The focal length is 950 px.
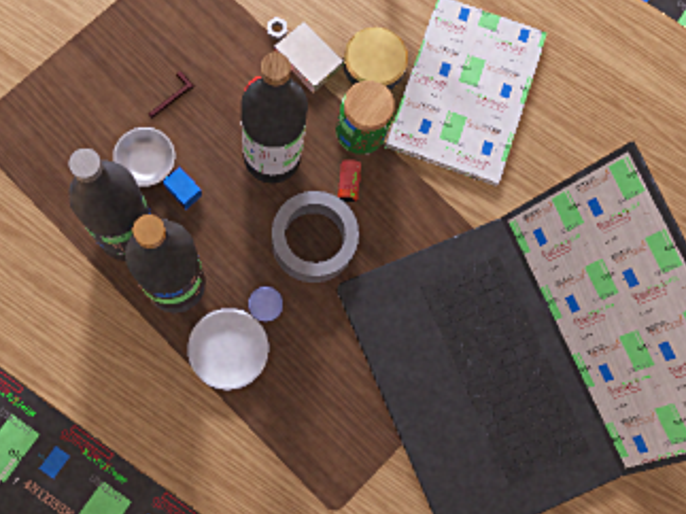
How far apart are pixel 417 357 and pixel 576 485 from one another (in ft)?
0.807

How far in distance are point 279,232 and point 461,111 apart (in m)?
0.301

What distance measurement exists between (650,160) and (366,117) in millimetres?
410

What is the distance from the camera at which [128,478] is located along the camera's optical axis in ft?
6.327

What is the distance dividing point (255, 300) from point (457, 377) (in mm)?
270

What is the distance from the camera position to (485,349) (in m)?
1.205

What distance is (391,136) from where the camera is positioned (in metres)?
1.249

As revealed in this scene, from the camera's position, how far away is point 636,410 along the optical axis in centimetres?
115.4

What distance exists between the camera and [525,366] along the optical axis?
1205mm

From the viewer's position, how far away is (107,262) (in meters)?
1.199

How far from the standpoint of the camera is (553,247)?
46.88 inches

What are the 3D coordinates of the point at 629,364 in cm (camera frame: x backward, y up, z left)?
(-114.6, -12.7, -34.0)

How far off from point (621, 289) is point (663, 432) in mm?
173

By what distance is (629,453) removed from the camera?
3.854 feet

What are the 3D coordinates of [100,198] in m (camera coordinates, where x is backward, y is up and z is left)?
(-0.980, 0.061, 0.253)

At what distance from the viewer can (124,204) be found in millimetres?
1010

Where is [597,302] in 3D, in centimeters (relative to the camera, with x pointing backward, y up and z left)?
(-116.0, -5.5, -30.7)
